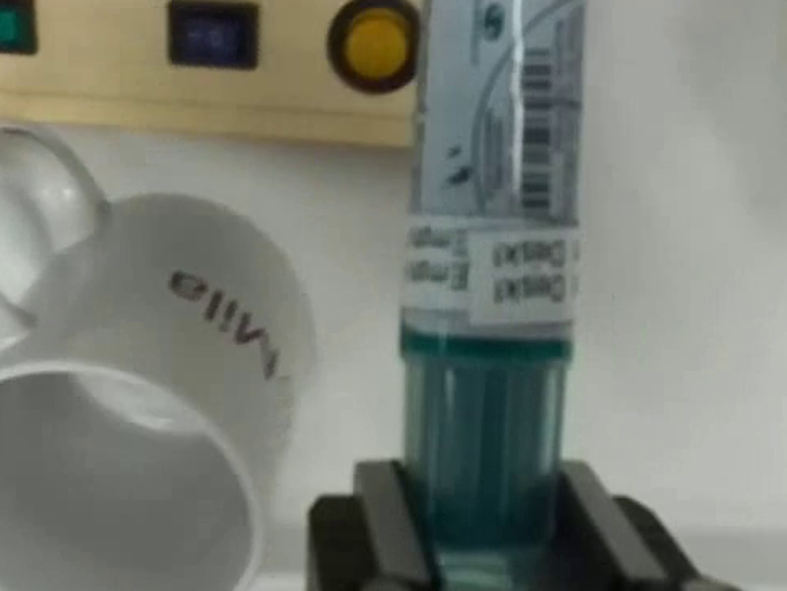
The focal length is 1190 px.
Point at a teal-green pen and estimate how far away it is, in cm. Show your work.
Pixel: (501, 135)
Opposite edges: (409, 205), (577, 217)
Span in the image = sqrt((577 - 409)^2 + (217 - 205)^2) = 168 px
Actual span ≈ 2.2 cm
Distance = focal length * actual span / span in the image = 1190 * 2.2 / 168 = 15.6 cm
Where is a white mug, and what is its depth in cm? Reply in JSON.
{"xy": [201, 298], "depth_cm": 29.7}
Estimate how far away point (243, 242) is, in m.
0.328
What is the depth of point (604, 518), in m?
0.149
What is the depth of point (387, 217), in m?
0.327
